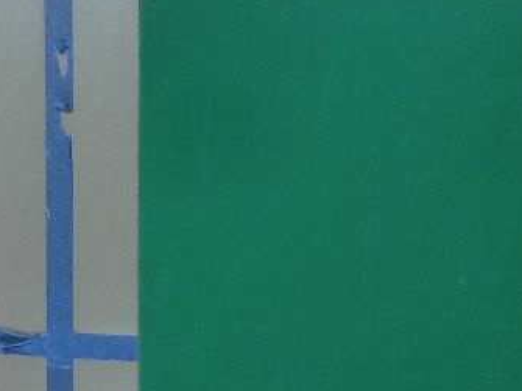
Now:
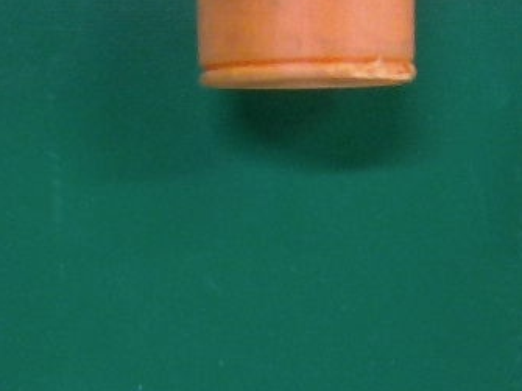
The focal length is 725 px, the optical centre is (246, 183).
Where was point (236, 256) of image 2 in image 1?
[371, 303]
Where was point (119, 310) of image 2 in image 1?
[261, 346]
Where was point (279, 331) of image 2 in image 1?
[406, 373]
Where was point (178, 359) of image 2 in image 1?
out of view
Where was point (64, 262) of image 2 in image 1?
[215, 300]
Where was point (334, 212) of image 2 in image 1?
[464, 269]
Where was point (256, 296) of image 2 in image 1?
[387, 341]
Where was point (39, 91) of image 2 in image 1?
[204, 146]
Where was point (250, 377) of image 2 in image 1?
out of view
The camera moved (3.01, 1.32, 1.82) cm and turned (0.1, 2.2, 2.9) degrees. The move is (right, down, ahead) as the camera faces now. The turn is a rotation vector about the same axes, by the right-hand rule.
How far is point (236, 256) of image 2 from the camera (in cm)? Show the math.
Same point in image 1: (371, 303)
Lens distortion: small
Corrected for the turn = (371, 303) rotated by (-0.1, -2.2, -2.9) degrees = (348, 298)
Parallax in x = 348 − 236 = 112 px
Pixels from centre = 348 − 246 = 102 px
Depth = (focal length × move right − pixels from centre × move ahead) ÷ parallax = (725 × 3.01 − 102 × 1.82) ÷ 112 = (2182.25 − 185.64) ÷ 112 = 1996.61 ÷ 112 = 17.8 cm
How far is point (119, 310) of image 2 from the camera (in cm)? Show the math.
Same point in image 1: (261, 346)
Lens distortion: small
Corrected for the turn = (261, 346) rotated by (-0.1, -2.2, -2.9) degrees = (241, 347)
Parallax in x = 241 − 119 = 122 px
Pixels from centre = 241 − 246 = -5 px
Depth = (focal length × move right − pixels from centre × move ahead) ÷ parallax = (725 × 3.01 − (-5) × 1.82) ÷ 122 = (2182.25 − (-9.1)) ÷ 122 = 2191.35 ÷ 122 = 18.0 cm
